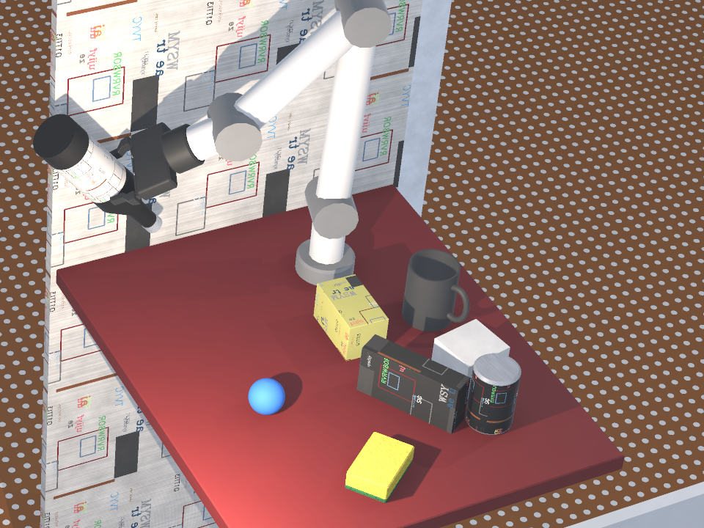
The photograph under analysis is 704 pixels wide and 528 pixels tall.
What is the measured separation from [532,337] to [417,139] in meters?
0.51

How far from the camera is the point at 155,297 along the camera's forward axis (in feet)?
13.32

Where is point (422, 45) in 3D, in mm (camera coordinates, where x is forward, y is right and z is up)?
(5346, 149, 466)

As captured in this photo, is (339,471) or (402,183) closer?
(339,471)

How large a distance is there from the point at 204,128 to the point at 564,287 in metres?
1.85

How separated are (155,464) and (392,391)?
0.75 meters

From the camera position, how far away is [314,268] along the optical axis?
4.10 metres

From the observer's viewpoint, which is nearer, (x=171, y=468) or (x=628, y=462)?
(x=171, y=468)

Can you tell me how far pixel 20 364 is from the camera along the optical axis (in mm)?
5192

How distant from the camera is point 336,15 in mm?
3829

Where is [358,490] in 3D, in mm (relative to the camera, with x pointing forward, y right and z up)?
(3749, 10, -339)

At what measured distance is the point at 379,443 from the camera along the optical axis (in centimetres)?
379.4

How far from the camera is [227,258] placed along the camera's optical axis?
4156 mm

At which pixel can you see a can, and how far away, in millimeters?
(493, 394), 3823 millimeters

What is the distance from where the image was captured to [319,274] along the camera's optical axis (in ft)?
13.46

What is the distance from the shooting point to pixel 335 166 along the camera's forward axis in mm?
3989

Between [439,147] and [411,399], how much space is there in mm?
2103

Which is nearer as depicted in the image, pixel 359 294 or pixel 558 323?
pixel 359 294

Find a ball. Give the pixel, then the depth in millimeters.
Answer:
[266, 396], 3830 millimeters
